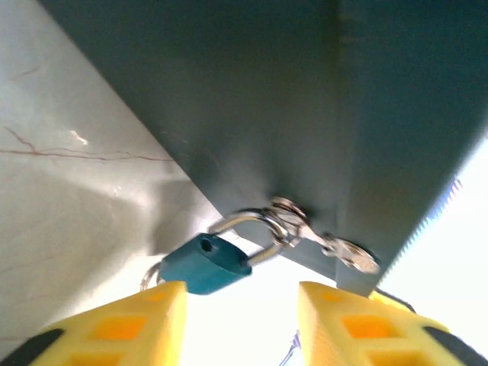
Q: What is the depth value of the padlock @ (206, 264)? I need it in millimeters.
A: 94 mm.
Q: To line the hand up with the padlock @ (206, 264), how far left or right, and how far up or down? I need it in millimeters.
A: Left by 11 mm and up by 8 mm.
